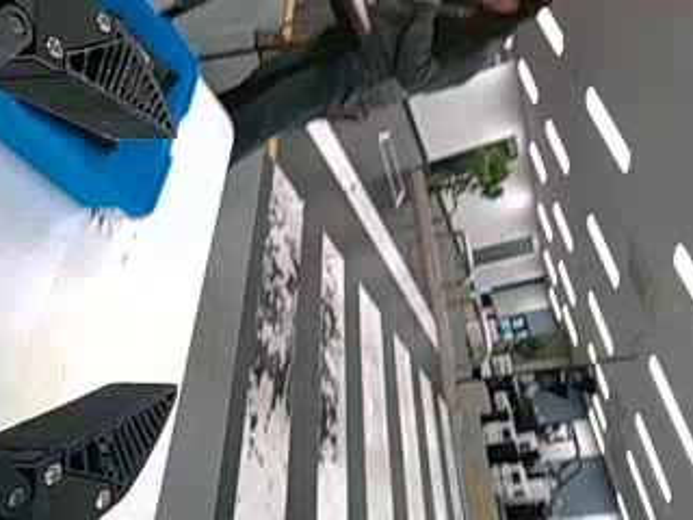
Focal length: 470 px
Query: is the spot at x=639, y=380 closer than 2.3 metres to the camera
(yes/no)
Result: No
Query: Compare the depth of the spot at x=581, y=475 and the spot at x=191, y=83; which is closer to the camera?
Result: The spot at x=191, y=83 is closer.
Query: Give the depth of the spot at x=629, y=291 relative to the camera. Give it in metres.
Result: The depth is 5.18 metres.
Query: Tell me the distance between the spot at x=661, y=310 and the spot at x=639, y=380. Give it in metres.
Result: 1.17 metres
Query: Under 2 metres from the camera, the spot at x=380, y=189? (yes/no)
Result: No
